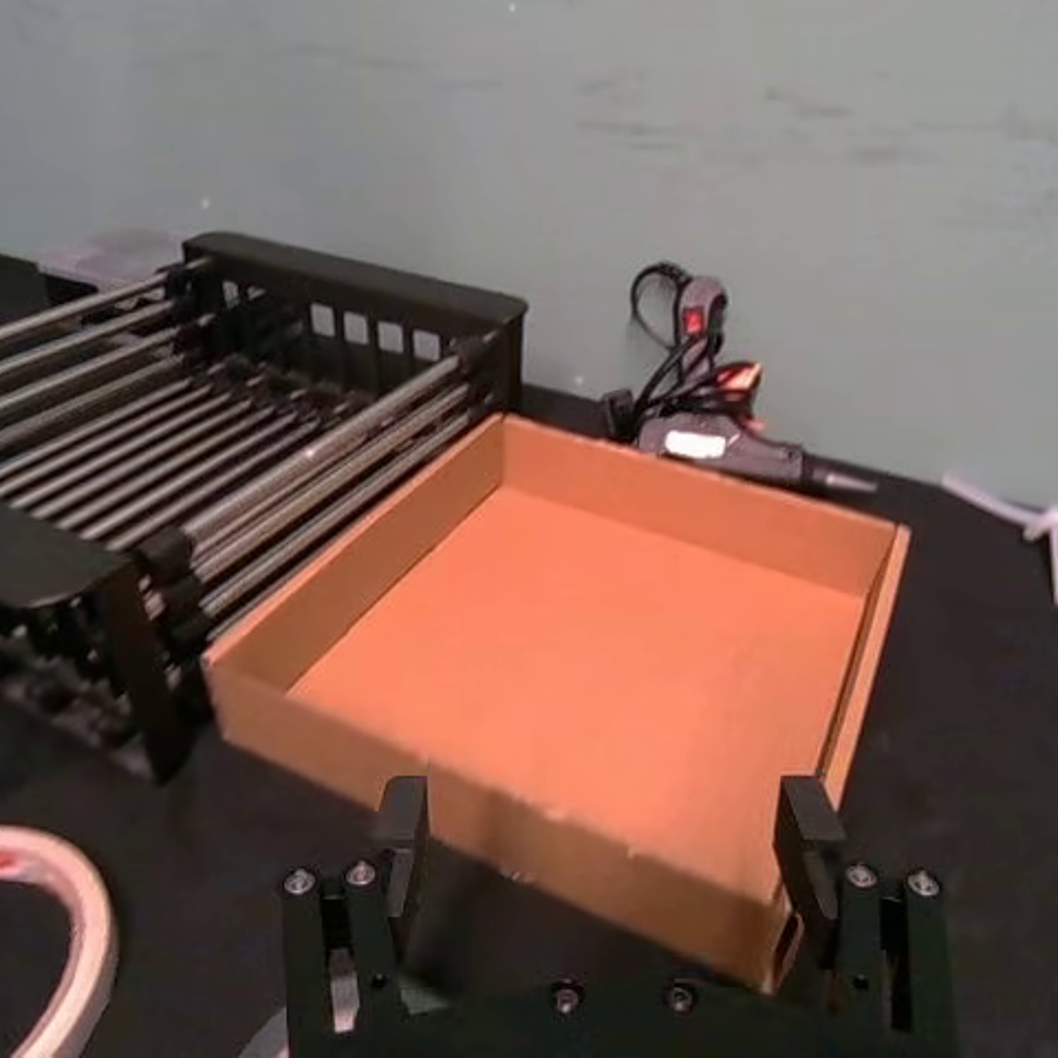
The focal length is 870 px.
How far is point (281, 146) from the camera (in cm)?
55.0
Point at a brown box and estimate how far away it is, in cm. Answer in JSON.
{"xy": [600, 638], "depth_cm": 35.8}
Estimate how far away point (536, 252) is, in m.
0.508
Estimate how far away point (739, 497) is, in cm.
39.5
